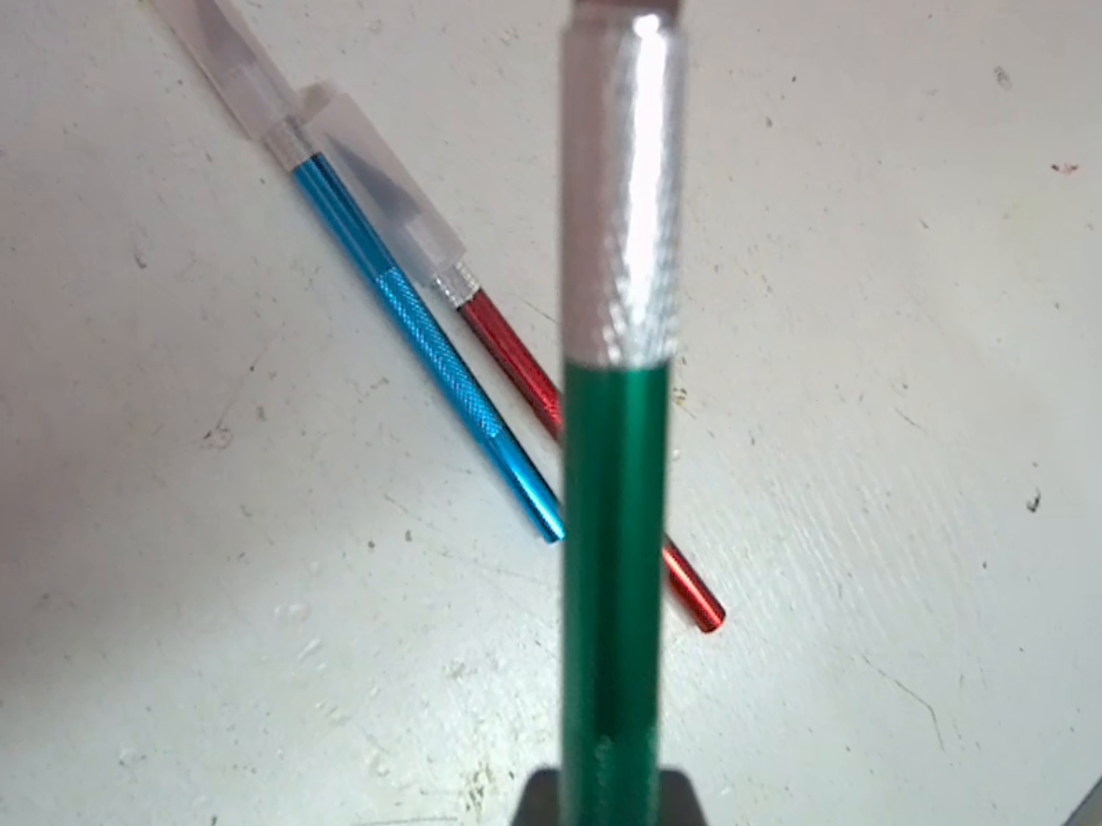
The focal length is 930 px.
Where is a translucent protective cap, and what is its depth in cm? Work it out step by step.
Position in the image: (404, 216)
Edge pixels: (310, 95), (467, 299)
Apparent size = √((467 - 310)² + (299 - 95)²) = 257 px
Physical size ≈ 5.2 cm
Distance from the camera = focal length × physical size / apparent size = 930 × 5.2 / 257 = 18.8 cm
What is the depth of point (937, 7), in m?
0.278
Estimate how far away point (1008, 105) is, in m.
0.286
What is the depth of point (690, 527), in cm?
22.3
